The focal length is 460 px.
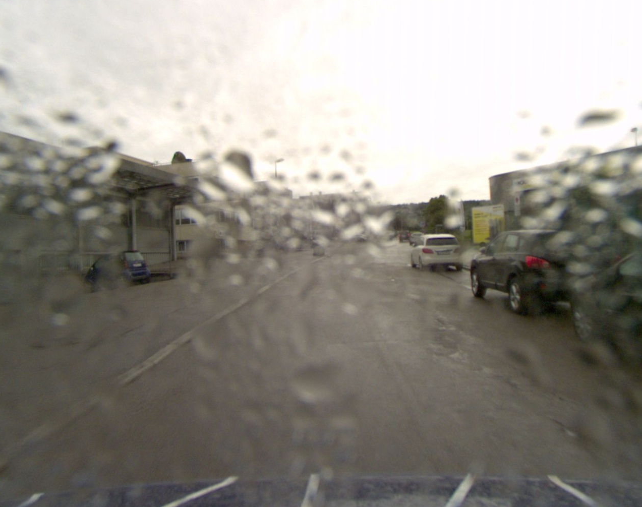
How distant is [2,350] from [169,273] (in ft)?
51.4

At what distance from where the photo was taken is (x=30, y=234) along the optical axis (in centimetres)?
2209

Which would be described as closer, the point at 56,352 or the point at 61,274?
the point at 56,352

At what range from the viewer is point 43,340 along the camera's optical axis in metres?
7.89

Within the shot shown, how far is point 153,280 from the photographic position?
20.7m

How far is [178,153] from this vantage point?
48.4m

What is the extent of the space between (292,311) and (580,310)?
608 centimetres

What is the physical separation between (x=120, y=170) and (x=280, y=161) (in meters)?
17.0

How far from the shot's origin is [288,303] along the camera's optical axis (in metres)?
12.0

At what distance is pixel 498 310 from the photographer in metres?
9.61

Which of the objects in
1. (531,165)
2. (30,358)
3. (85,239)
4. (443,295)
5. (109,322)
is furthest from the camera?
(531,165)

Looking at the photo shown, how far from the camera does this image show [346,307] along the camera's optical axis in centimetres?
1066

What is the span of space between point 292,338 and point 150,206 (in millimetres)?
26413

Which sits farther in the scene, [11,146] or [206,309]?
[11,146]

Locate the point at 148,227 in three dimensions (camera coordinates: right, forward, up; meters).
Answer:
(-11.65, 31.08, 1.76)

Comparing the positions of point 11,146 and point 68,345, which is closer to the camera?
point 68,345

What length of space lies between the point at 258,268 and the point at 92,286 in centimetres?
772

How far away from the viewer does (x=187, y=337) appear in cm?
797

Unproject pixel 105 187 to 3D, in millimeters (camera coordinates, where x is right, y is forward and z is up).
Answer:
(-12750, 27026, 3881)

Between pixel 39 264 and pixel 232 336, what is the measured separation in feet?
61.9

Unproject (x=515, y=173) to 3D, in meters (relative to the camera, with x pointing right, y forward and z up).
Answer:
(23.20, 55.53, 9.60)

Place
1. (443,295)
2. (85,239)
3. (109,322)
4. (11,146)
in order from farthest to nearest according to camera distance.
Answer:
(85,239)
(11,146)
(443,295)
(109,322)

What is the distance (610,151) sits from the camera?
46566 mm
